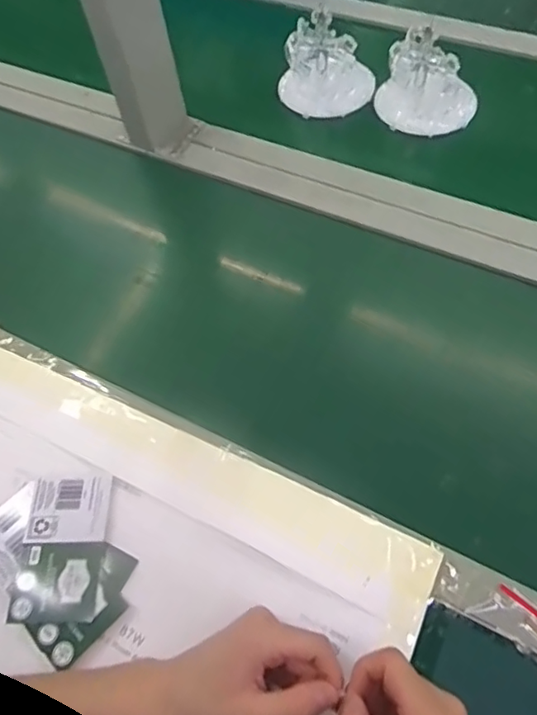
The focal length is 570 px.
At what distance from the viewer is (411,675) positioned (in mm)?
364

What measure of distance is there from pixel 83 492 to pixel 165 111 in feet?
1.609

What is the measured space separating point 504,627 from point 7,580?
40.3 cm

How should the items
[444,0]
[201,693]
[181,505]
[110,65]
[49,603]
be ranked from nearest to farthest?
[201,693], [49,603], [181,505], [110,65], [444,0]

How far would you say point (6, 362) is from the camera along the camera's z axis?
602 millimetres

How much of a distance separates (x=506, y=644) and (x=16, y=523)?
416 mm

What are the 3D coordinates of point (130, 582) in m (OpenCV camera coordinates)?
(-0.115, 0.189, 0.481)

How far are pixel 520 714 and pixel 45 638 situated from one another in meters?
0.363

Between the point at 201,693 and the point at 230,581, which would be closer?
the point at 201,693

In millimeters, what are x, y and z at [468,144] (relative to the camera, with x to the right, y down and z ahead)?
(267, -285, 756)

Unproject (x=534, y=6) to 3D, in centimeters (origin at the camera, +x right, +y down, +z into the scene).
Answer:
(39.8, -52.7, 84.2)

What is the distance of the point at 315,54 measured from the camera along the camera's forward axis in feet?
2.410

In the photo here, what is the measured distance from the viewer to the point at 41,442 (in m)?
0.544

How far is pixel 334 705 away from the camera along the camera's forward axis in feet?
1.248

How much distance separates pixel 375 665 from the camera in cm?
37.6

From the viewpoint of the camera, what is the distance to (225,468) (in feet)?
1.709

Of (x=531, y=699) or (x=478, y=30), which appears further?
(x=478, y=30)

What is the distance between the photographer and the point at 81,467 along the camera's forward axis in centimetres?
52.6

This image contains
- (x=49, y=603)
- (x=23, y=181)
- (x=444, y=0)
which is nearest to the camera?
(x=49, y=603)

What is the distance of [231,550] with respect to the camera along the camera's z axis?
493 mm

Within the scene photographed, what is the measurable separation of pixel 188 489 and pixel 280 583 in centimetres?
11.5

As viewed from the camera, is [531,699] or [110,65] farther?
[110,65]

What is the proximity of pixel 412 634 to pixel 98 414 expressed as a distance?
33.5 centimetres
